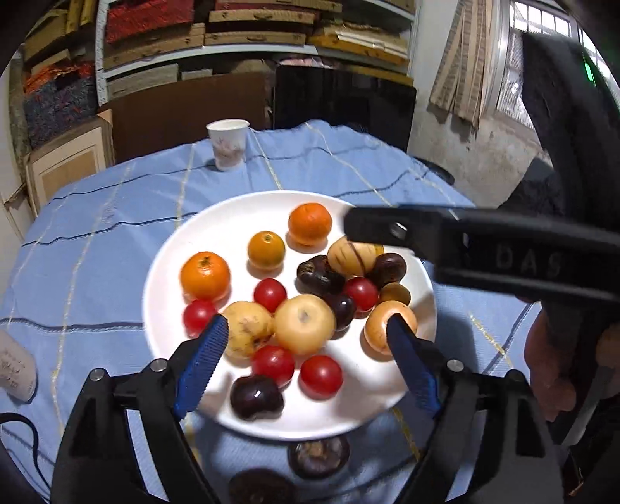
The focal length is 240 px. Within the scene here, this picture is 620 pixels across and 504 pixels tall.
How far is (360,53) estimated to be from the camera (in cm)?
100.5

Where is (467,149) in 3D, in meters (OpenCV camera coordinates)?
(1.024, -0.675, 1.151)

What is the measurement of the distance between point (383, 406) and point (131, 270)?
278 mm

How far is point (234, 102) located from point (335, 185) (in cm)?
100.0

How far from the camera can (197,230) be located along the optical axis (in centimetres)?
23.1

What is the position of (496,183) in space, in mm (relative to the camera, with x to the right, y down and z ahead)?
(1133, -432, 1037)

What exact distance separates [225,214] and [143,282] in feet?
0.391

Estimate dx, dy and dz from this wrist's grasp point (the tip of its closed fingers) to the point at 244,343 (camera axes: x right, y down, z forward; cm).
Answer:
(-4.1, 2.4, 1.6)

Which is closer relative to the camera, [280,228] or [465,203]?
[280,228]

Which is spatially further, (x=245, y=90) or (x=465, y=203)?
(x=245, y=90)

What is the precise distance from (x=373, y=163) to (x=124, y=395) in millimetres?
521

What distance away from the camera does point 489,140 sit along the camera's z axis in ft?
3.207

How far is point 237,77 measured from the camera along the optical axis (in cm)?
92.0

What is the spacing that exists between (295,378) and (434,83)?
5.793 feet

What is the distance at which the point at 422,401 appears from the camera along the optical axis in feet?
0.221

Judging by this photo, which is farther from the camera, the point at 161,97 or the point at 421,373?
the point at 161,97

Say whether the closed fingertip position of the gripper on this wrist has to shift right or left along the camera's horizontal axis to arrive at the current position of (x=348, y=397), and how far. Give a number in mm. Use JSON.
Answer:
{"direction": "right", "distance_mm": 31}

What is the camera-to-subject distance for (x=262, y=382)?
12.1 cm

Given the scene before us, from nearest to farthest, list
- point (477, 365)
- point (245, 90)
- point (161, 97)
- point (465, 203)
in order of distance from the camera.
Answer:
point (477, 365)
point (465, 203)
point (161, 97)
point (245, 90)

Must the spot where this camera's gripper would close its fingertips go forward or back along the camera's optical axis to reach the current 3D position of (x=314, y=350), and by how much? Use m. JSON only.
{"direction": "forward", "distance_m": 0.023}

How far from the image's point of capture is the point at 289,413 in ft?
0.437

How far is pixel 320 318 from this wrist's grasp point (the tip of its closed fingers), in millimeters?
29

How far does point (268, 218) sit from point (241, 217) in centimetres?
3.3

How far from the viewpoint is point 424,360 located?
0.249ft

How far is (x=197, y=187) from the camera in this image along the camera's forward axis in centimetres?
34.9

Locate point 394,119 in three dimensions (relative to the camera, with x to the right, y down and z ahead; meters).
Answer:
(0.598, -0.929, 1.355)

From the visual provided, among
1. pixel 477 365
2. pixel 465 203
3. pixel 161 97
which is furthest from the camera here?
pixel 161 97
